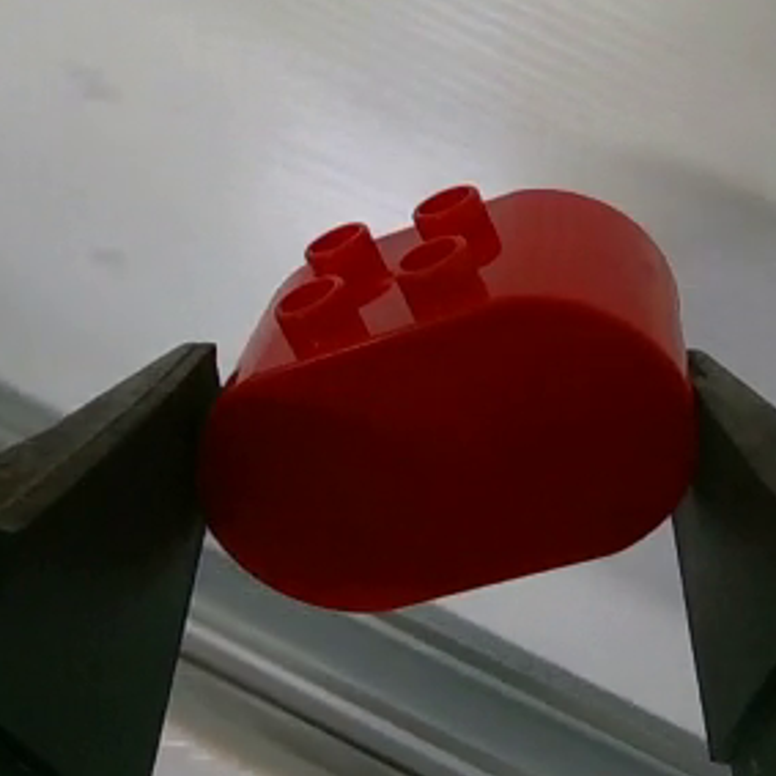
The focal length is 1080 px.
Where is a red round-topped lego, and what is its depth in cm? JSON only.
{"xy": [453, 409], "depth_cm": 12.5}
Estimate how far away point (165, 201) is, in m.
0.240
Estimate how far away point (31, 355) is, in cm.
26.1
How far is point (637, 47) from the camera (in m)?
0.205
